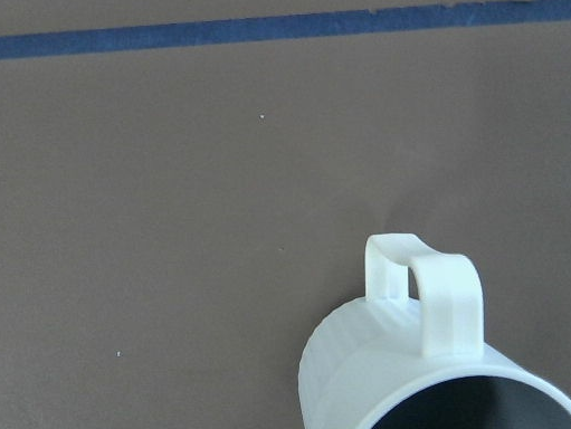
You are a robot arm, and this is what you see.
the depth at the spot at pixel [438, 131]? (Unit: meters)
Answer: I'd estimate 0.228 m.
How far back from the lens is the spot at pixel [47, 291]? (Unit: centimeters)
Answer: It's about 24.3 cm away.
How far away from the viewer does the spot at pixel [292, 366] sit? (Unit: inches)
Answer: About 9.7 in.
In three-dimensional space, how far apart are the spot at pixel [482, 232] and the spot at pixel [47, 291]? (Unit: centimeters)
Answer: About 20.1 cm, straight-line.
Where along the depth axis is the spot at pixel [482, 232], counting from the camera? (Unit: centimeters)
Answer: Looks like 23.4 cm.
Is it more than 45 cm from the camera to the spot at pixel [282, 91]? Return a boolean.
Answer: False
